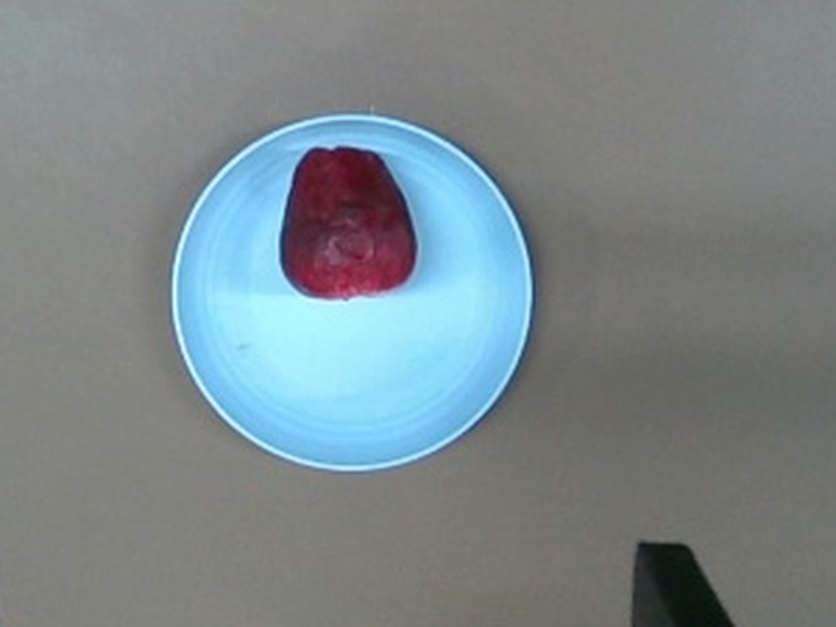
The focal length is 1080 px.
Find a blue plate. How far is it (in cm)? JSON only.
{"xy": [352, 383], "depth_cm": 61.8}
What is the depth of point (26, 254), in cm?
61.4
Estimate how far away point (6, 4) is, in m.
0.602
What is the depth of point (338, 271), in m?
0.532
